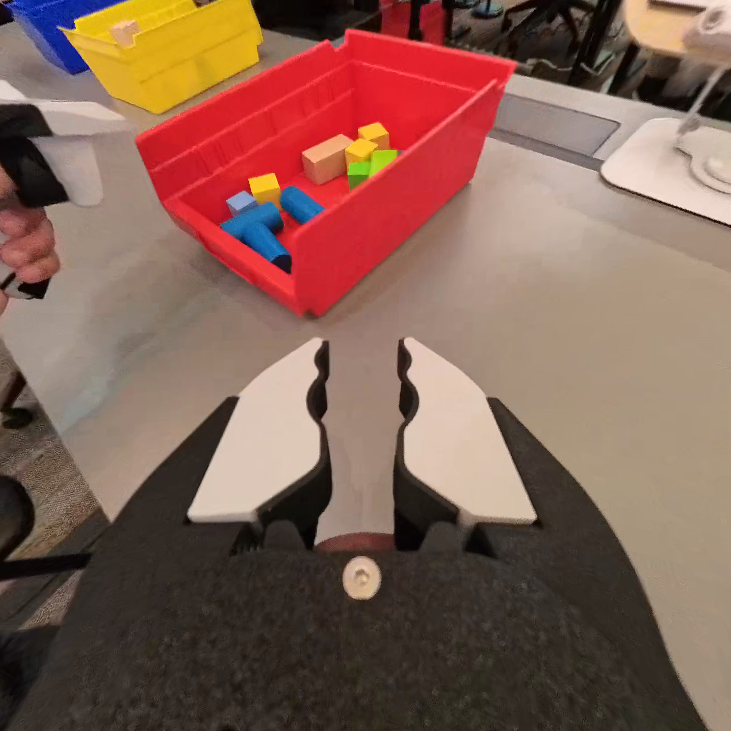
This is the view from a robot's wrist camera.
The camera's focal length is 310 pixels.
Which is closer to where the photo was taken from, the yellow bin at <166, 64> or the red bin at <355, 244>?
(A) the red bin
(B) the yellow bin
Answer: A
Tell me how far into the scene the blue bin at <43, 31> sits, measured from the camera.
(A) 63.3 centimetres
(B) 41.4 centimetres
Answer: A
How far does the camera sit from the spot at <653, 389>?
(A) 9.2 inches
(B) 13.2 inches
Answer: A
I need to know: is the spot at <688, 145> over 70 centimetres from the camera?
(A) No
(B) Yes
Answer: A
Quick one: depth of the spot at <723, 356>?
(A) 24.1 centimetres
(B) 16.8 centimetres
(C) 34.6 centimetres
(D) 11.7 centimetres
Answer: A
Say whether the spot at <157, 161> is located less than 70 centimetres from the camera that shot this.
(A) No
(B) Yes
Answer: B
